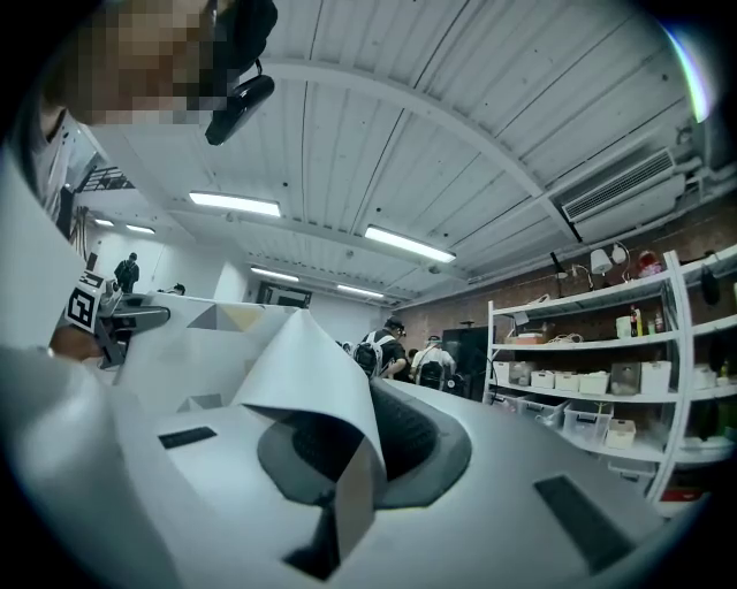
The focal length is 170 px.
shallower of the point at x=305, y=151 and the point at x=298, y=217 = The point at x=305, y=151.
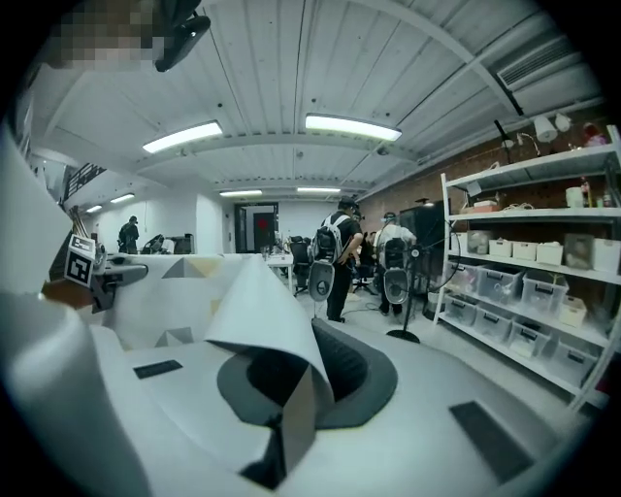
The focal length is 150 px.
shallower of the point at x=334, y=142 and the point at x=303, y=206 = The point at x=334, y=142.
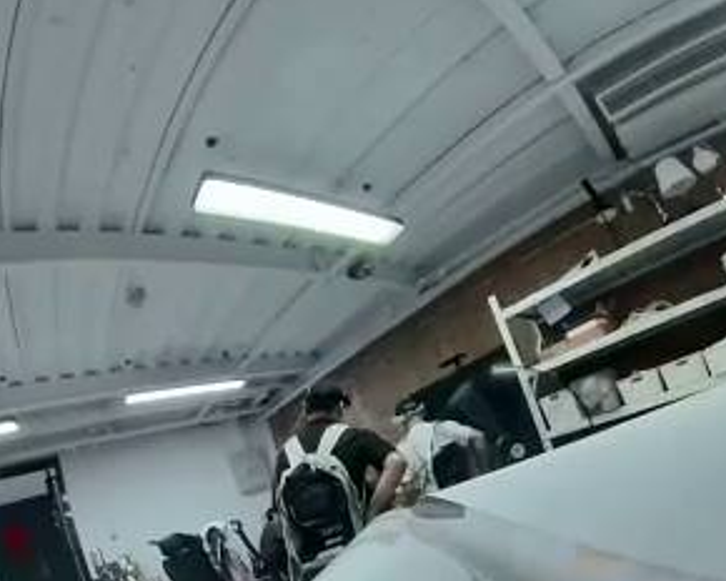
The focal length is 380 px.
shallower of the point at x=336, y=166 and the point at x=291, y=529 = The point at x=291, y=529.
